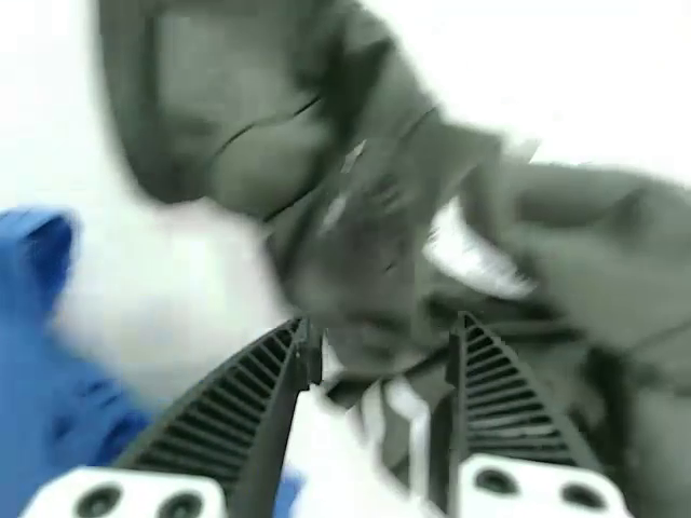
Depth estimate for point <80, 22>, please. It's 0.18 m away.
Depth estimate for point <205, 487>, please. It's 0.07 m away.
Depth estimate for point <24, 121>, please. It's 0.19 m away.
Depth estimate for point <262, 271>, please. It's 0.20 m away.
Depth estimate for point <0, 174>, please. It's 0.20 m away.
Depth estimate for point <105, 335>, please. It's 0.21 m away.
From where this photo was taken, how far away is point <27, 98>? The camera is 0.19 m from point <27, 98>.
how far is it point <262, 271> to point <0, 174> Around 0.11 m, point to point.
